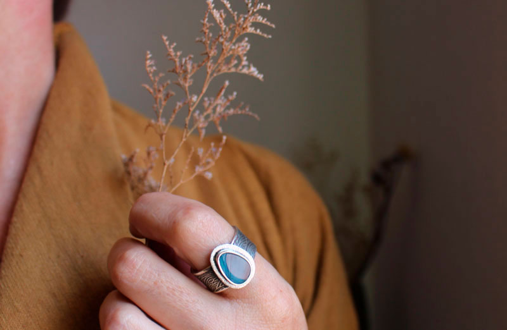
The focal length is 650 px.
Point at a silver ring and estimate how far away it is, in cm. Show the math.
Position in the image: (230, 265)
Edge pixels: (208, 288), (251, 241)
Size in pixels = √((251 - 208)² + (288 - 241)²) = 64 px
Physical size ≈ 2.1 cm
Distance from the camera = focal length × physical size / size in pixels = 650 × 2.1 / 64 = 21.3 cm
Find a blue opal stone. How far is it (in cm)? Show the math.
Position in the image: (234, 267)
Edge pixels: (221, 255), (246, 280)
Size in pixels = √((246 - 221)² + (280 - 255)²) = 35 px
Physical size ≈ 1.2 cm
Distance from the camera = focal length × physical size / size in pixels = 650 × 1.2 / 35 = 22.3 cm
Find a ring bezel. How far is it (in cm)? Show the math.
Position in the image: (236, 252)
Edge pixels: (214, 248), (250, 280)
Size in pixels = √((250 - 214)² + (280 - 248)²) = 48 px
Physical size ≈ 1.6 cm
Distance from the camera = focal length × physical size / size in pixels = 650 × 1.6 / 48 = 21.7 cm
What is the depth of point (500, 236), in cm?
29.3
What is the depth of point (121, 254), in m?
0.227
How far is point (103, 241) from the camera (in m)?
0.283
